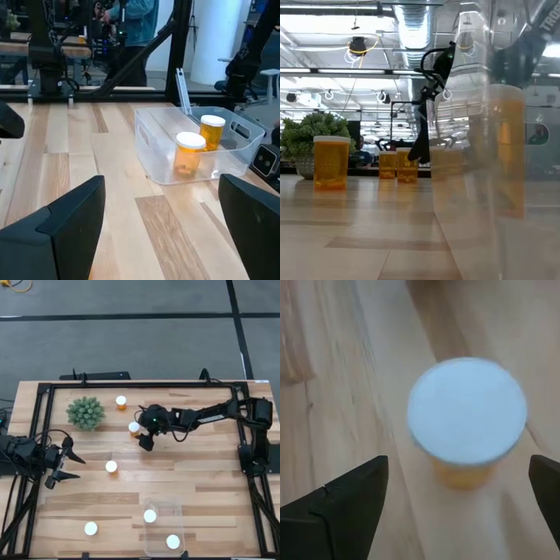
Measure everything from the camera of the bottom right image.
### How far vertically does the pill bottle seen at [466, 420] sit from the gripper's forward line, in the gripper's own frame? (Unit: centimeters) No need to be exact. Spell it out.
Up by two centimetres

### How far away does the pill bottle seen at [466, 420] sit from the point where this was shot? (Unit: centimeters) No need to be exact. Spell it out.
Nine centimetres

